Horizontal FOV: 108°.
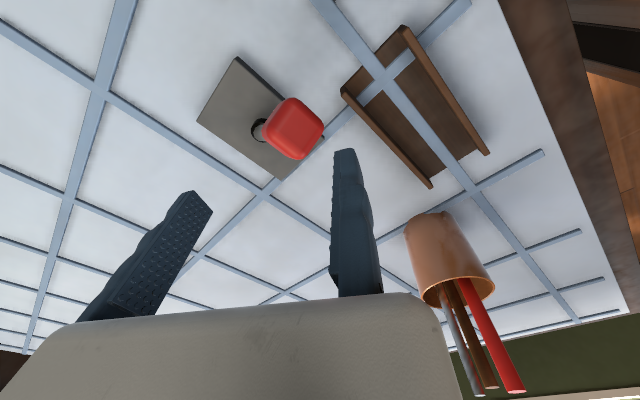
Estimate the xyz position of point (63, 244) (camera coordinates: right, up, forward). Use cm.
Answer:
(-56.5, -9.8, 51.4)

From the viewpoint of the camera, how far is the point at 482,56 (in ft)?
0.856

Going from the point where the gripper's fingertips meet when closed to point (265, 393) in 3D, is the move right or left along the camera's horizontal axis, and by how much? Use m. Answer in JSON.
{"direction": "left", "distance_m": 0.021}

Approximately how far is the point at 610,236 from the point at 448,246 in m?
0.402

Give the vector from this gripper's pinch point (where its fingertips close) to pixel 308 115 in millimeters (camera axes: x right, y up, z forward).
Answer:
(-18, 37, 19)

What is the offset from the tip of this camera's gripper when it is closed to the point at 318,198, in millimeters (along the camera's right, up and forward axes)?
(-13, -16, 272)

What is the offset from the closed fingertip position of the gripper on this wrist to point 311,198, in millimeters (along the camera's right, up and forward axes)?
(-26, -16, 273)

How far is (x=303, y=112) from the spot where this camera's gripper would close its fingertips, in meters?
0.047

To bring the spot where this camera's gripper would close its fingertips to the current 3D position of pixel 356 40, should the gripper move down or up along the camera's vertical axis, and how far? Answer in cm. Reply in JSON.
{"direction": "up", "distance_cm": 15.1}

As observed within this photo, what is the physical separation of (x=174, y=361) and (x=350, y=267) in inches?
1.99

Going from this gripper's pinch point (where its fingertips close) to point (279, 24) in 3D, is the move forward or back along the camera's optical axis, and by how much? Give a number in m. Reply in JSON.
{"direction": "forward", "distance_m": 0.110}

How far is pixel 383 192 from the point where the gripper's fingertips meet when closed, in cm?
27.8

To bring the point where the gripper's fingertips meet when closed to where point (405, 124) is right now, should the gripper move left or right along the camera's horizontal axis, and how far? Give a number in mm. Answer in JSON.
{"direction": "right", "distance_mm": 103}

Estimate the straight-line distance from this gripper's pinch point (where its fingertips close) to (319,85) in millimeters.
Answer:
193

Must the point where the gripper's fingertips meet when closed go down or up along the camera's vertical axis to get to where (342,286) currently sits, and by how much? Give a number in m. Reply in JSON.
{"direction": "down", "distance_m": 0.044}

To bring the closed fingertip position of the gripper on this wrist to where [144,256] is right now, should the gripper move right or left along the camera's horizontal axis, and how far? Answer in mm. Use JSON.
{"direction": "left", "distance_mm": 98}

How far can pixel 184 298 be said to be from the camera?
67.5cm

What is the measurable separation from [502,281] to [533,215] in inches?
9.46

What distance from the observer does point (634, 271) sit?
0.550 meters

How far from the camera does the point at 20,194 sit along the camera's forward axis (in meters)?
0.416
